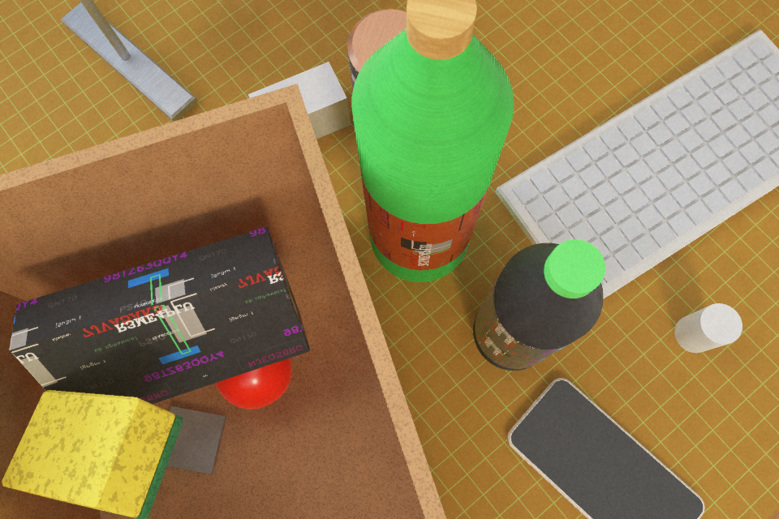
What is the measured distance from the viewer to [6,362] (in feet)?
1.49

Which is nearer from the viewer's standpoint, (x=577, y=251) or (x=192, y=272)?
(x=577, y=251)

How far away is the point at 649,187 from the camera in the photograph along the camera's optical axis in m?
0.57

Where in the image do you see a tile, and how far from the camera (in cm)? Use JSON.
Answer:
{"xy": [197, 440], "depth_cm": 52.4}

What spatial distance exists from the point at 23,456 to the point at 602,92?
1.801 feet

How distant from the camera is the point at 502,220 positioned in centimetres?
58.1

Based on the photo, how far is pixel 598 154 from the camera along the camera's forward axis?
1.898 ft

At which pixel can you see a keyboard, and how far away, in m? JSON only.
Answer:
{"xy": [661, 165], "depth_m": 0.575}

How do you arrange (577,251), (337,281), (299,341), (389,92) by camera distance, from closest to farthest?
(389,92)
(577,251)
(299,341)
(337,281)

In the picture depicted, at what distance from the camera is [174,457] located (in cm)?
52.1

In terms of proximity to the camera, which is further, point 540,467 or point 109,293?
point 540,467

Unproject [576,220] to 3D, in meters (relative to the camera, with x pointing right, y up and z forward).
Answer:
(0.161, 0.033, 0.562)

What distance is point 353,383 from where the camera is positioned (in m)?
0.54

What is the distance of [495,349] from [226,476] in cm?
23.6

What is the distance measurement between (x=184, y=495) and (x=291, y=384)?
0.391ft

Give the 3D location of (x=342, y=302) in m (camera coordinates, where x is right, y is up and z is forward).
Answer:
(-0.040, -0.036, 0.560)

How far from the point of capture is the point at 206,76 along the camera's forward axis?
2.050 feet

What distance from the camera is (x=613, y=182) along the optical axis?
571 mm

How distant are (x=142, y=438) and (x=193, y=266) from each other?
11.1 centimetres
